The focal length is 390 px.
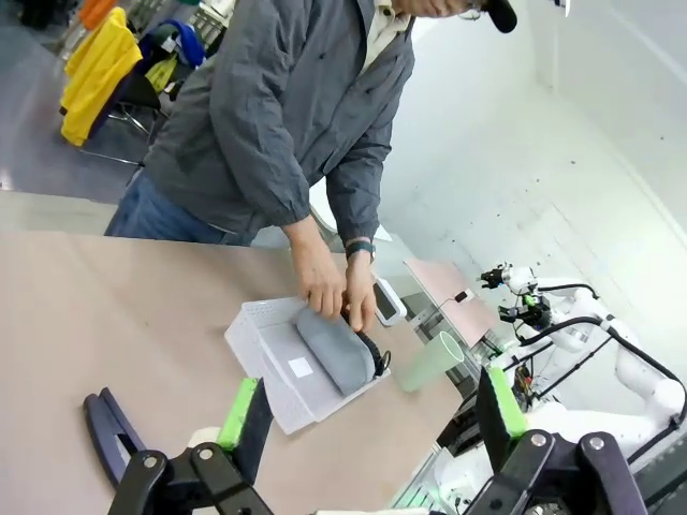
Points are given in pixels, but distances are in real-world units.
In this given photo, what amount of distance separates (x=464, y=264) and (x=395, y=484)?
3.707m

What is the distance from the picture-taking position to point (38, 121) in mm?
1956

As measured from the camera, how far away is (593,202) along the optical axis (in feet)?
11.013

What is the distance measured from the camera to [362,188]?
2.889ft

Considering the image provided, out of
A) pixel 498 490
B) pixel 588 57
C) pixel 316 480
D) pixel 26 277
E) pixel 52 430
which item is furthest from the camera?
pixel 588 57

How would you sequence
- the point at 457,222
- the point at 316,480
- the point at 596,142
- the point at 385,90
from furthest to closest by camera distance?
the point at 457,222, the point at 596,142, the point at 385,90, the point at 316,480

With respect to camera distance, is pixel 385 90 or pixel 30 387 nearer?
pixel 30 387

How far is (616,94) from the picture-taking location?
2.451 meters

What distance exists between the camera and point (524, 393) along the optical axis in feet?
7.351

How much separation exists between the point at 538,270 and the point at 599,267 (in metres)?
0.656

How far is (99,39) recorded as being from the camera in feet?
5.883

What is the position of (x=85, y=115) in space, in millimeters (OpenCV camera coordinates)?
(-1769, -1079, 1989)

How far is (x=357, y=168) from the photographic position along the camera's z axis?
894mm

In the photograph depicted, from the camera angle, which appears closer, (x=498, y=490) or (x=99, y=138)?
(x=498, y=490)

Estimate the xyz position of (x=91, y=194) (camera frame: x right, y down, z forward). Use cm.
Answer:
(-161.8, -51.7, 200.1)

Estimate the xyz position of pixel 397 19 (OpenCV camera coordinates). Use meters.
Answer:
(0.093, -0.527, 0.668)

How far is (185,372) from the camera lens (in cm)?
50.8

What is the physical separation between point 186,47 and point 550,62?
325.4 centimetres

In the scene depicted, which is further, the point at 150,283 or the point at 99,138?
the point at 99,138

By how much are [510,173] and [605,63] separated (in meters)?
1.698

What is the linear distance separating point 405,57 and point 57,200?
2010 mm

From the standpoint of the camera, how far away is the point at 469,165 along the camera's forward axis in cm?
406.7

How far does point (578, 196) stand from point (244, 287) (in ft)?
12.399
